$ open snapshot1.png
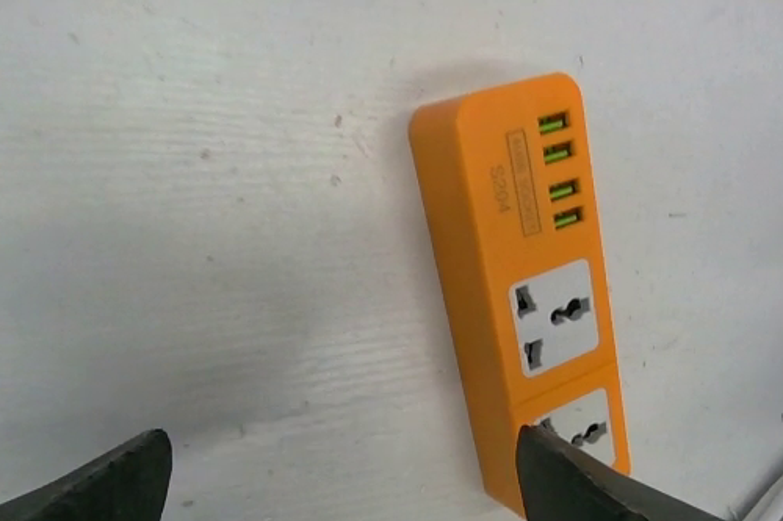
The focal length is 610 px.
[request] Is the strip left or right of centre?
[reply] right
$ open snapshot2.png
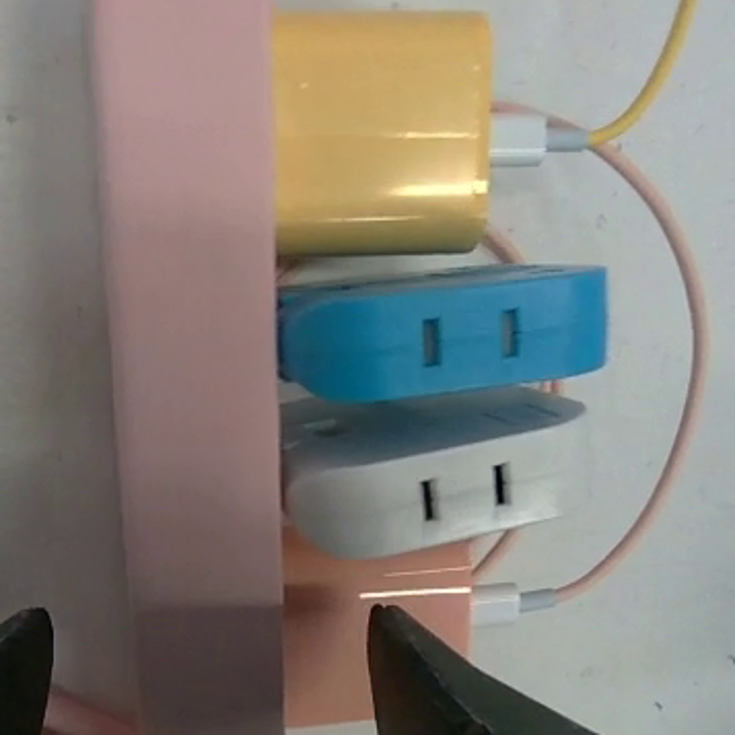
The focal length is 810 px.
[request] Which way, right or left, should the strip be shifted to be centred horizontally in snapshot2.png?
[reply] right
